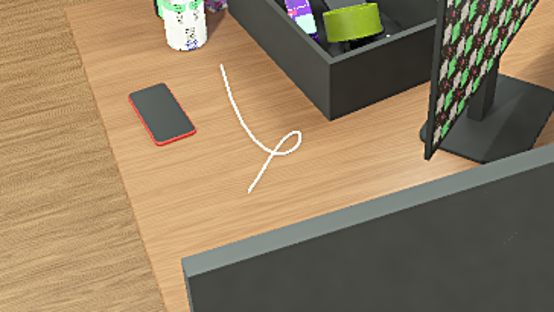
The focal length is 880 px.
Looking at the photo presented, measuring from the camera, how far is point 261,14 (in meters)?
1.562

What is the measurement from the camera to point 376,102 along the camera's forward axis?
1494 mm

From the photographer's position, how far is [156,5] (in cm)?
168.2

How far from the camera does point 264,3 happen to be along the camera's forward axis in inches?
60.27

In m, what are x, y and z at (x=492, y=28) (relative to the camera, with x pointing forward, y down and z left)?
(1.252, -0.183, -0.307)

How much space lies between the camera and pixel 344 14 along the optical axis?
1486 millimetres

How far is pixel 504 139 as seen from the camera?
1.401 meters

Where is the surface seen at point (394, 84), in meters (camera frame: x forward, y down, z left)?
(1.489, -0.121, -0.199)

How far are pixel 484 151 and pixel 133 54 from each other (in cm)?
66.3

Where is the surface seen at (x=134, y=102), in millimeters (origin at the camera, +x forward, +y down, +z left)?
(1511, -92, 243)

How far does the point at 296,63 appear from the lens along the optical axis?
4.925ft

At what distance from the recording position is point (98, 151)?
94.33 inches

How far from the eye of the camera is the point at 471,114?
1.433 metres
